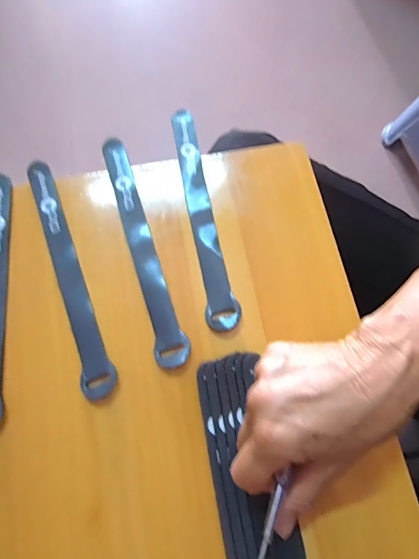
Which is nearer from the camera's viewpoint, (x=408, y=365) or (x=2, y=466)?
(x=408, y=365)

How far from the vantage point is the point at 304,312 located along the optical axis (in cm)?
29.5

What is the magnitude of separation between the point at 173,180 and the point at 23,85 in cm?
114.1

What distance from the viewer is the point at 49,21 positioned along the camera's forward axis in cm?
116.2

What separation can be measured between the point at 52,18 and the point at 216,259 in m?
1.26

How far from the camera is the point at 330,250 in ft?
1.02

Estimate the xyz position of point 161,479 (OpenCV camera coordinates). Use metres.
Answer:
(-0.033, 0.137, 0.259)

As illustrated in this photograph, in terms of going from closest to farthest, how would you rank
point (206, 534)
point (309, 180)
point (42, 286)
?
1. point (206, 534)
2. point (42, 286)
3. point (309, 180)

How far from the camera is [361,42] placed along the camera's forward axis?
108.7 centimetres

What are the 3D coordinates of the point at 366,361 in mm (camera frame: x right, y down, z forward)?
(89, 47, 215)

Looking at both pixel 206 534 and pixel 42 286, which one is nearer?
pixel 206 534

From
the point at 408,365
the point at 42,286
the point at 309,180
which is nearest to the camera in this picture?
the point at 408,365

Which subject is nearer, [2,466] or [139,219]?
[2,466]

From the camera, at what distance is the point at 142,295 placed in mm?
293

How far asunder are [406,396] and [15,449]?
25.2 centimetres

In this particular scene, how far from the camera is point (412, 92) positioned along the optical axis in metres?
1.07

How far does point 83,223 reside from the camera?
308mm

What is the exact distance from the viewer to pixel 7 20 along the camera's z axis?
112.5 cm

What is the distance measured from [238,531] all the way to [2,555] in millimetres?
152

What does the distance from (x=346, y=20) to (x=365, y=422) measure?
123.8 centimetres

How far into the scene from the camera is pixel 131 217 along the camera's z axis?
311 mm

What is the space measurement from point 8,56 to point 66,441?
129.1 cm

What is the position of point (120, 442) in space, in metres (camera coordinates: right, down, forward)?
(-0.062, 0.114, 0.265)
